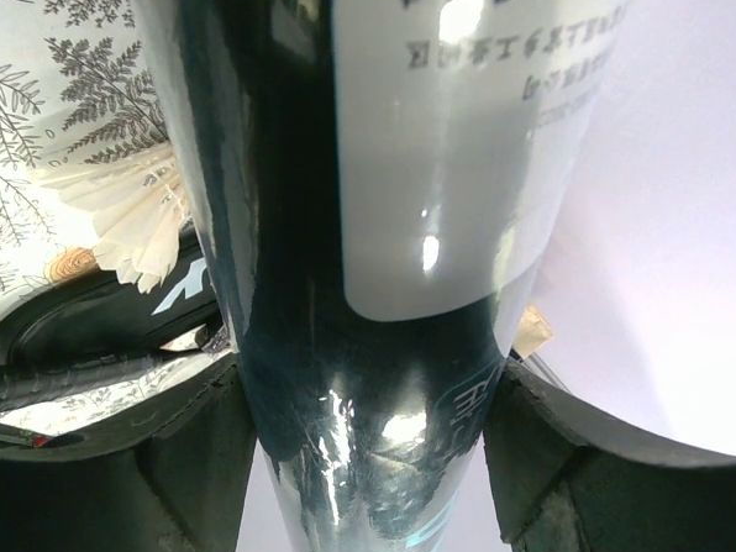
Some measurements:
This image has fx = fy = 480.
Operator: distance from camera to the spot at <192, 325>?
Robot: 42.1 cm, roughly.
Operator: Compared to the spot at <451, 245>, how much farther from the lens is the spot at <125, 195>?
Robot: 12.9 cm, approximately.
Operator: How do the spot at <355, 352> and the spot at <151, 314> compare, which is closer to the camera?
Robot: Looks like the spot at <355, 352>.
Operator: How far is it from the spot at <685, 62> over to the spot at <355, 352>?
Robot: My estimate is 61.3 cm.
Operator: Under 3.3 cm from the camera, the spot at <358, 231>?
Robot: No.
Operator: Please tell me the depth of the spot at <685, 62> as seen from the camera.
Robot: It's roughly 51.9 cm from the lens.
